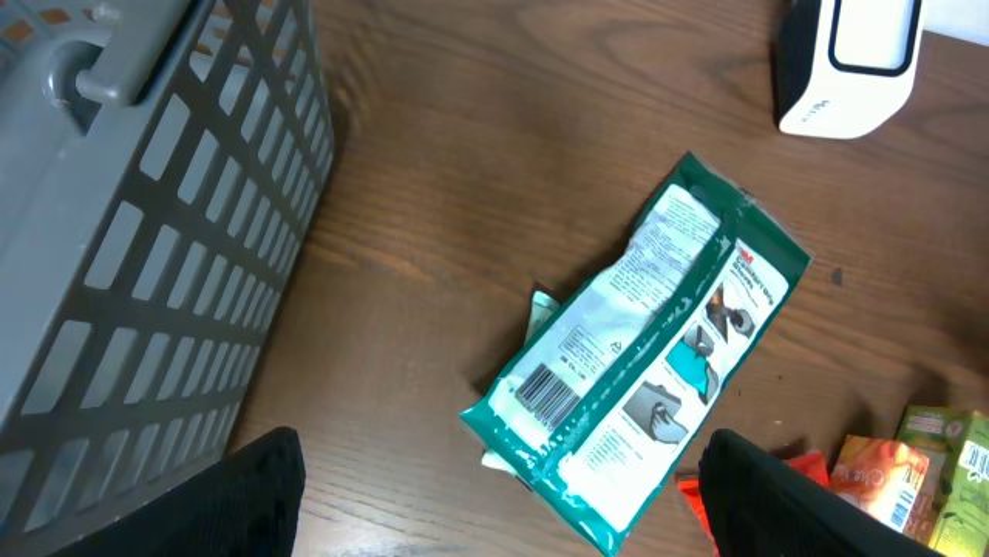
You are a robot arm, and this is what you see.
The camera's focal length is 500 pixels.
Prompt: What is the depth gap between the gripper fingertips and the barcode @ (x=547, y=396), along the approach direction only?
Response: About 19.8 centimeters along the axis.

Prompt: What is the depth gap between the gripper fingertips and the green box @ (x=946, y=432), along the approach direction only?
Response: About 20.9 centimeters along the axis.

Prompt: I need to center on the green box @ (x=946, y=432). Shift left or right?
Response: Right!

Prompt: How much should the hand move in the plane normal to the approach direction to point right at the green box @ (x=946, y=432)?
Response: Go 33.0 centimeters to the right and 19.0 centimeters down.

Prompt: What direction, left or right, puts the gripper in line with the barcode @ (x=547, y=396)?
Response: Looks like right.

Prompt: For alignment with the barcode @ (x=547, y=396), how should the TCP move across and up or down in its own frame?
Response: The sideways and vertical offset from the gripper's axis to the barcode @ (x=547, y=396) is 3.3 centimeters to the right and 14.8 centimeters down.

